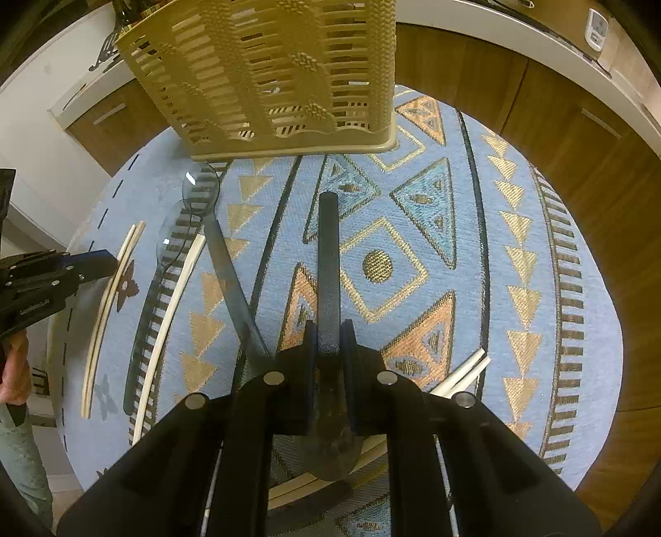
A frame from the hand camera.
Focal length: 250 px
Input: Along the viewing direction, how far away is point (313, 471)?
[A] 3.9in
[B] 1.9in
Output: [A]
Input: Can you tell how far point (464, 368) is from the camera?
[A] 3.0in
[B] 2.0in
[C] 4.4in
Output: [C]
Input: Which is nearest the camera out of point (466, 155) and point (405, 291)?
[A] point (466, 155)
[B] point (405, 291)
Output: [B]
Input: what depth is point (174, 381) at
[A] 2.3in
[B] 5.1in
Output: [B]
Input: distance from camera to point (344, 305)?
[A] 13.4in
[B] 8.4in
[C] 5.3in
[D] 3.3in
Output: [C]
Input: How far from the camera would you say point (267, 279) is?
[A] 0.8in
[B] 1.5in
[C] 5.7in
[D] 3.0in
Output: [C]
